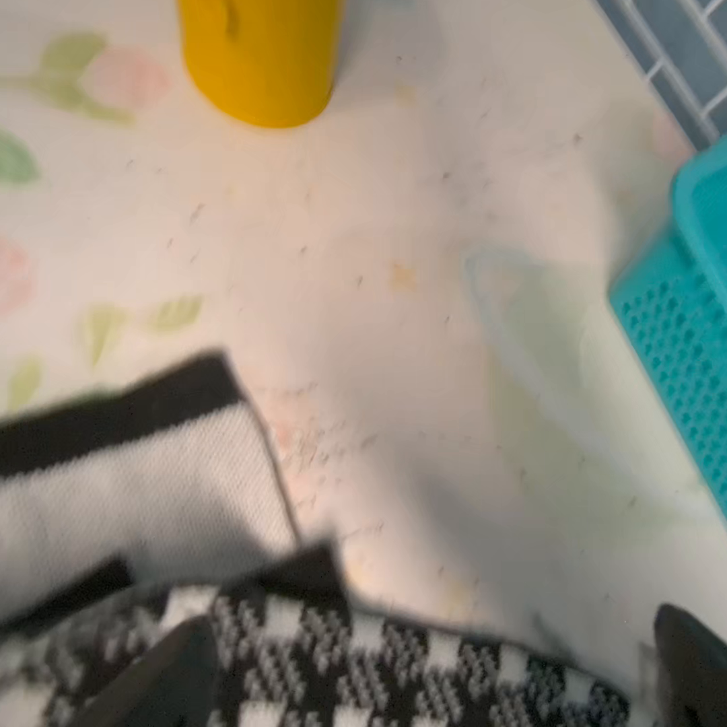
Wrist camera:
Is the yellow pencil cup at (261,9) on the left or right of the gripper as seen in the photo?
left
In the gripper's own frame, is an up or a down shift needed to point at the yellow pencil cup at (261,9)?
up
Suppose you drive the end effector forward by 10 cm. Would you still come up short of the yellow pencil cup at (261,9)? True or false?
true
